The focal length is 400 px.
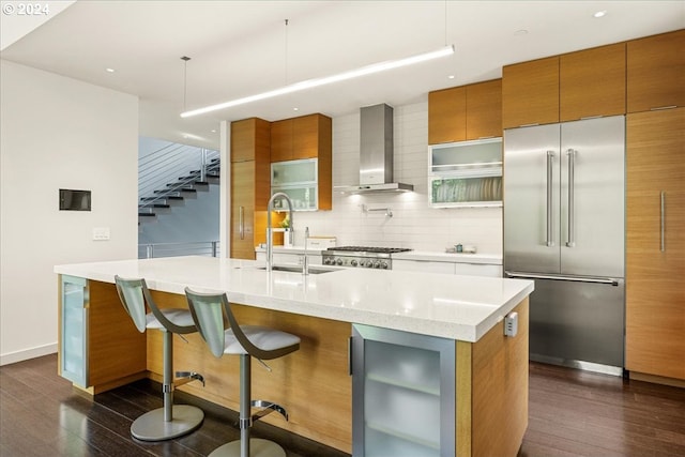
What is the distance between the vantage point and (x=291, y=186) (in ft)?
19.4

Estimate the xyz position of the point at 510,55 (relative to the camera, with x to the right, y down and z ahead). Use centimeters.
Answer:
(156, -162, 371)

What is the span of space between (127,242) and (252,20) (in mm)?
3233

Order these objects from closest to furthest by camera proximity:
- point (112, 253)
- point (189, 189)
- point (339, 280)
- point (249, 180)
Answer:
1. point (339, 280)
2. point (112, 253)
3. point (249, 180)
4. point (189, 189)

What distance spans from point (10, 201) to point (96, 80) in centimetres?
158

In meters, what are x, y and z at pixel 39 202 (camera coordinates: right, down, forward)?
(-3.12, -0.26, 4.09)

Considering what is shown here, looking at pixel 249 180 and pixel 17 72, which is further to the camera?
pixel 249 180

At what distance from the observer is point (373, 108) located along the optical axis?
17.3 feet

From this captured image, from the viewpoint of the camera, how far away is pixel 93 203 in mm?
4570

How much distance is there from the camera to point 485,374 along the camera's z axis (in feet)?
5.19

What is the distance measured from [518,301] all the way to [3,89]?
4.87 meters

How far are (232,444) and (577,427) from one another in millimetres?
2167

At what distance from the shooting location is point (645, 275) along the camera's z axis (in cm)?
333

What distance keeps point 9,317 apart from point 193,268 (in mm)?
2396

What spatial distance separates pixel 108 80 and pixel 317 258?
3.18m

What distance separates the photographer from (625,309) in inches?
135

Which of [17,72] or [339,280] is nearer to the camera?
[339,280]

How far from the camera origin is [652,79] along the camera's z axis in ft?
10.9

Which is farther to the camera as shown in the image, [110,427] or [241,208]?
[241,208]

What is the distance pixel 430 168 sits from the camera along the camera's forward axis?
4766mm

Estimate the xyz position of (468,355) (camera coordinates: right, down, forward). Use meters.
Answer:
(0.45, 0.46, 1.42)

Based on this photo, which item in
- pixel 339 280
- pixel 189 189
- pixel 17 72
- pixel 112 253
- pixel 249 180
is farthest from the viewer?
pixel 189 189

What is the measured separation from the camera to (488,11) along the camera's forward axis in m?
2.94
